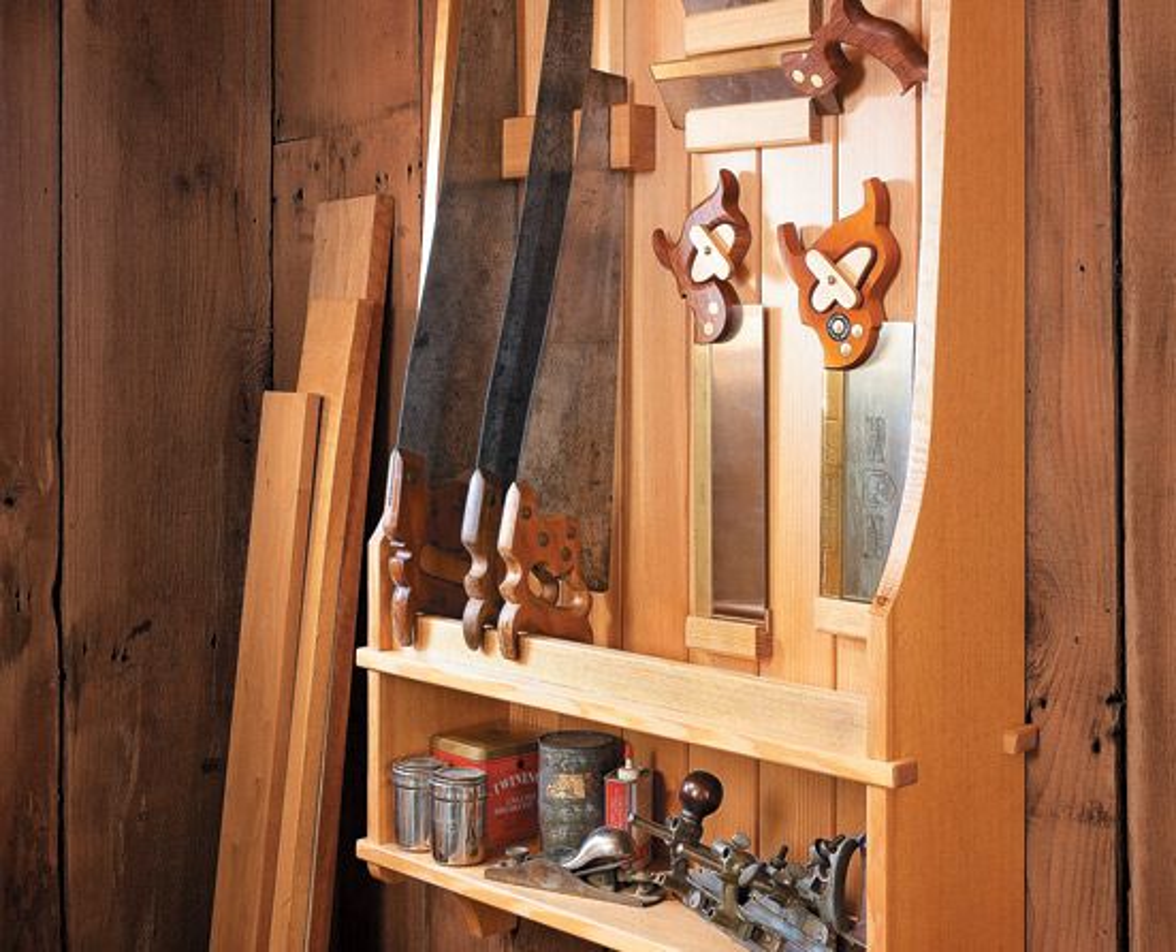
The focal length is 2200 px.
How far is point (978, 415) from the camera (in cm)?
164.2
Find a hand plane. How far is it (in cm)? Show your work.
Location: (583, 871)
Edges: (487, 867), (662, 891)
Apparent span = sqrt((662 - 487)^2 + (891 - 867)^2) = 177 px
Real span ≈ 14.8 cm
Depth = focal length * real span / apparent span = 2200 * 14.8 / 177 = 184.0 cm
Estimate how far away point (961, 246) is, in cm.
162.2
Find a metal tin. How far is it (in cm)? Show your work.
Location: (502, 778)
Edges: (477, 728), (528, 839)
Apparent span = sqrt((528 - 477)^2 + (839 - 728)^2) = 122 px
Real span ≈ 11.0 cm
Depth = focal length * real span / apparent span = 2200 * 11.0 / 122 = 198.4 cm
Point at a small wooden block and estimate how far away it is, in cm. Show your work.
Location: (622, 139)
Edges: (502, 148), (656, 135)
Apparent span = sqrt((656 - 502)^2 + (148 - 135)^2) = 155 px
Real span ≈ 13.4 cm
Depth = focal length * real span / apparent span = 2200 * 13.4 / 155 = 190.2 cm
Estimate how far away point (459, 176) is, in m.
2.01
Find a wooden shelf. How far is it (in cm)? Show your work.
Location: (658, 701)
Edges: (363, 649), (914, 765)
Apparent span = sqrt((914 - 363)^2 + (765 - 649)^2) = 563 px
Real span ≈ 44.1 cm
Depth = focal length * real span / apparent span = 2200 * 44.1 / 563 = 172.3 cm
